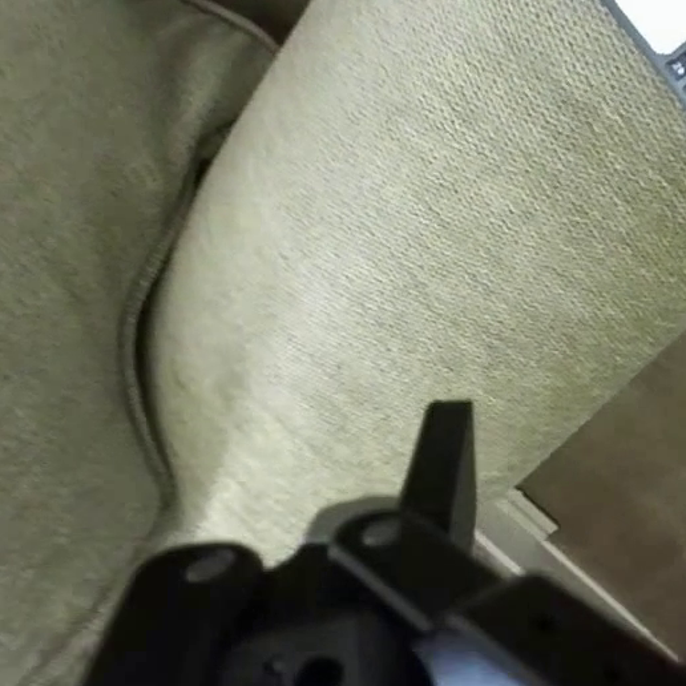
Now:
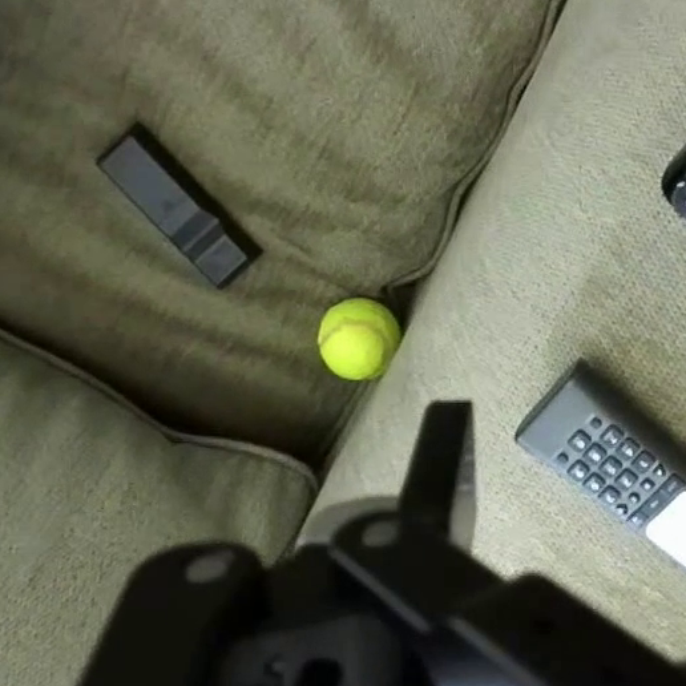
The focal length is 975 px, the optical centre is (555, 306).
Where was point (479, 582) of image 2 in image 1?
on the gripper
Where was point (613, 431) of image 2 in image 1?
out of view
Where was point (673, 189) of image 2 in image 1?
out of view
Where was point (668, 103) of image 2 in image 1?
out of view
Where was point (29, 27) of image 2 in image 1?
out of view
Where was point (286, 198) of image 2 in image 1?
out of view
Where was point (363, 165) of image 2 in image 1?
out of view
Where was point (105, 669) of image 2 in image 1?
on the gripper
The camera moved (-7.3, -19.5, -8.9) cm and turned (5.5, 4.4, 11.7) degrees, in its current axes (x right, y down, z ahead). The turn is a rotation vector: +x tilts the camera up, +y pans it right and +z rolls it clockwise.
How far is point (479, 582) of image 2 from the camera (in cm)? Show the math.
Match in image 1: it moves with the camera, so can't triangulate
Depth ≈ 10.1 cm
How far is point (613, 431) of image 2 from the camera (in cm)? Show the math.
Match in image 1: out of view, so can't triangulate
Depth ≈ 45.9 cm
